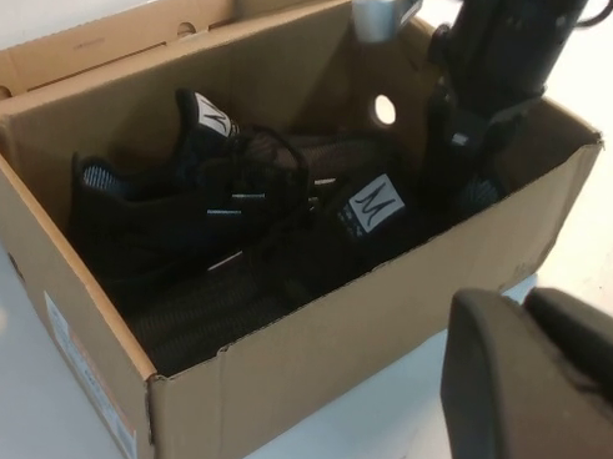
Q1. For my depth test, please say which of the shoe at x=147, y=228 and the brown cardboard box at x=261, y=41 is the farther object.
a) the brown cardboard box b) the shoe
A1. a

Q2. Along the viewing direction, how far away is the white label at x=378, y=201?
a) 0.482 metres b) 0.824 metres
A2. a

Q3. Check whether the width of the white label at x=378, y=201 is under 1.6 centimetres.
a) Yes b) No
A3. b

